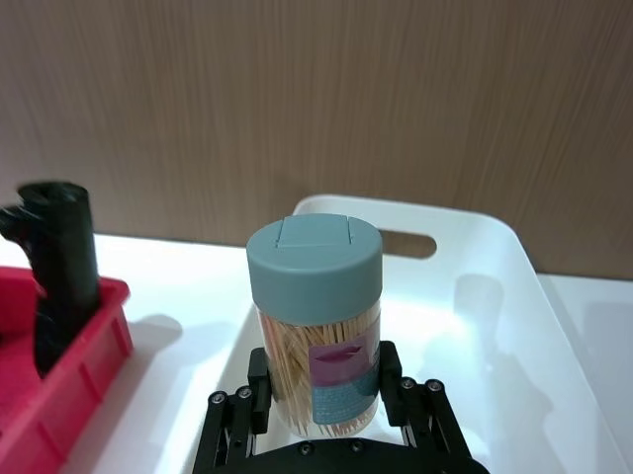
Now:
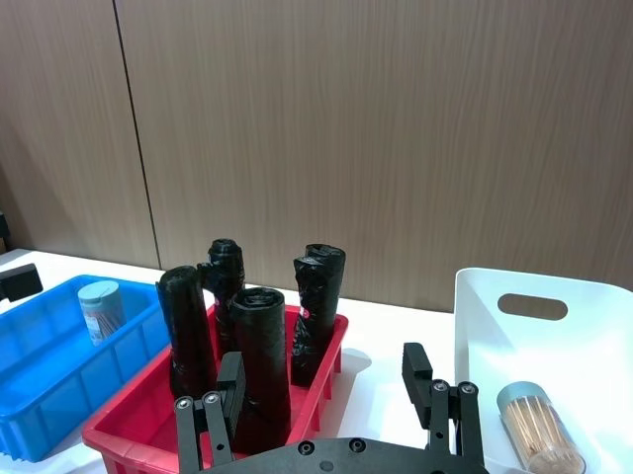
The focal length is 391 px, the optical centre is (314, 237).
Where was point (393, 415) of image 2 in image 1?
[190, 412]
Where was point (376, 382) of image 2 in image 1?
[181, 363]
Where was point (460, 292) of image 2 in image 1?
hidden
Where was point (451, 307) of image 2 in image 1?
hidden
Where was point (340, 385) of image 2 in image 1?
[126, 375]
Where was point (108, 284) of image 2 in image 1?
out of view
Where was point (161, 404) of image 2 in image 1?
out of view
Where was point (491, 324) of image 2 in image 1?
hidden
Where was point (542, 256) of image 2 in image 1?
[402, 177]
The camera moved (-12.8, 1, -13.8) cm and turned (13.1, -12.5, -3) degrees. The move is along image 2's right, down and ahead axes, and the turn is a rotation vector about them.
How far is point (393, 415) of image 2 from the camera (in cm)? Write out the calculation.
Match in image 1: (190, 412)
Lens distortion: small
Without the rotation = (190, 412) rotated by (-13.1, 12.5, 3) degrees = (257, 516)
Parallax in x = 257 - 393 = -136 px
Pixels from centre = 257 - 314 = -57 px
Depth = (focal length * move right - pixels from centre * move ahead) / parallax = (391 * (-12.8) - (-57) * (-13.8)) / (-136) = (-5004.8 - 786.6) / (-136) = -5791.4 / (-136) = 42.6 cm
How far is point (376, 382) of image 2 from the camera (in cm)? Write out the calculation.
Match in image 1: (181, 363)
Lens distortion: small
Without the rotation = (181, 363) rotated by (-13.1, 12.5, 3) degrees = (254, 456)
Parallax in x = 254 - 376 = -122 px
Pixels from centre = 254 - 314 = -60 px
Depth = (focal length * move right - pixels from centre * move ahead) / parallax = (391 * (-12.8) - (-60) * (-13.8)) / (-122) = (-5004.8 - 828) / (-122) = -5832.8 / (-122) = 47.8 cm
